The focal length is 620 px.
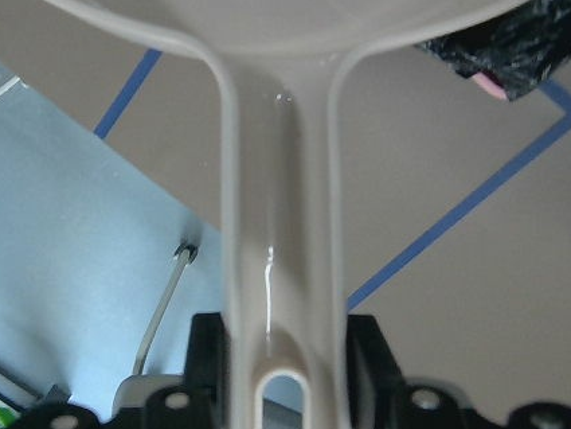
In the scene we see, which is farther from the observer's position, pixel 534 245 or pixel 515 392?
pixel 515 392

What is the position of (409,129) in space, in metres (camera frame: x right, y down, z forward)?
(0.079, -0.054, 0.406)

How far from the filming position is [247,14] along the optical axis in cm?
20.7

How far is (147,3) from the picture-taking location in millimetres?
202

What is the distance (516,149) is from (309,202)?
11.03 inches

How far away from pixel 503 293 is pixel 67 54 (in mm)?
343

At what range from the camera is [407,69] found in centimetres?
39.1

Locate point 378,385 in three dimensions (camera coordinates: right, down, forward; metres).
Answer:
(0.017, 0.032, 0.119)

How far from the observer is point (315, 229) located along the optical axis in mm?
158

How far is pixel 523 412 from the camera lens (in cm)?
10.7

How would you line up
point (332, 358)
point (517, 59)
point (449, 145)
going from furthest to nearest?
point (449, 145) → point (517, 59) → point (332, 358)

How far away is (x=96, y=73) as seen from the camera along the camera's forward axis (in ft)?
1.372

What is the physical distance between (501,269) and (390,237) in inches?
3.04

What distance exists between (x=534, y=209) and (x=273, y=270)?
1.003 ft

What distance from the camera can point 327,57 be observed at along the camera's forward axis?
0.165 metres

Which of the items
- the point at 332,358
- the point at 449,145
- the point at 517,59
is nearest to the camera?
the point at 332,358

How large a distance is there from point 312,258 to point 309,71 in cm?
5.0

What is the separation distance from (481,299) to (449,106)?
0.141 meters

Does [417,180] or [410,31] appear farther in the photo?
[417,180]

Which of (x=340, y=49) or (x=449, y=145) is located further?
(x=449, y=145)

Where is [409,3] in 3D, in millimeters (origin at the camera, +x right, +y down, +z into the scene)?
(40, -69, 204)

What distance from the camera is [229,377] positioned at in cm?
13.8

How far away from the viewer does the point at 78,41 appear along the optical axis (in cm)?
41.1
